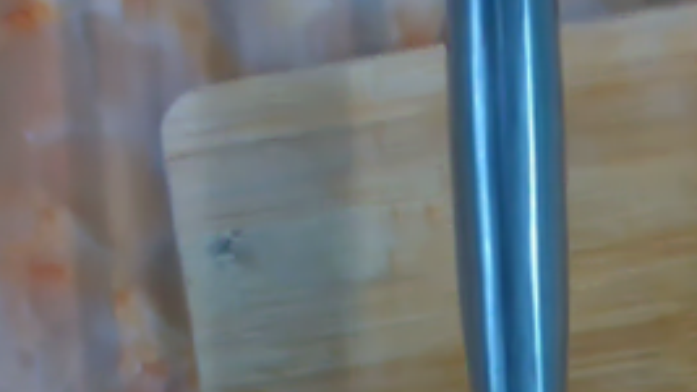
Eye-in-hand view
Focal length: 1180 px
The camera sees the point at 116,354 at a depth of 332 millimetres.
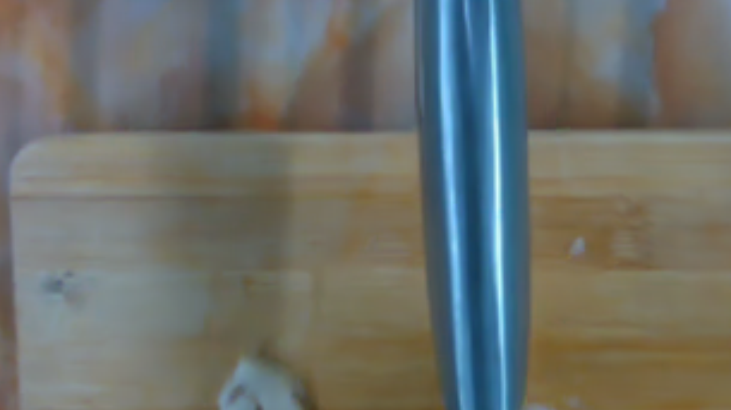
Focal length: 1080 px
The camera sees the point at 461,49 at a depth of 156 millimetres.
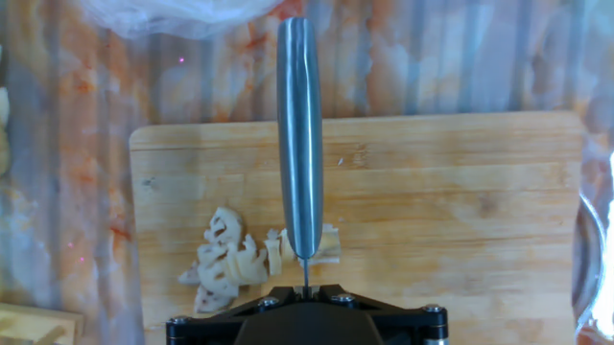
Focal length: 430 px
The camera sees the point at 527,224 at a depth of 330 millimetres.
